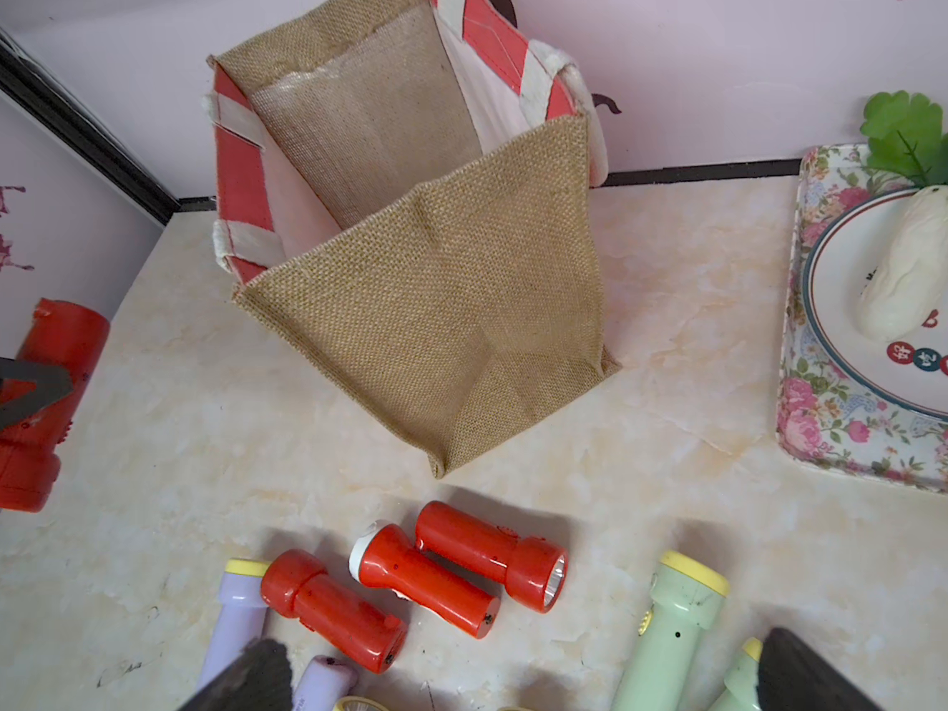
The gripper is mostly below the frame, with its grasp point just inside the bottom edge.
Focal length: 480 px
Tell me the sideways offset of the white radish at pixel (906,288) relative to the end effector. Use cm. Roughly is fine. Right 27 cm.
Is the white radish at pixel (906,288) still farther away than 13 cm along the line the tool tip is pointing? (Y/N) Y.
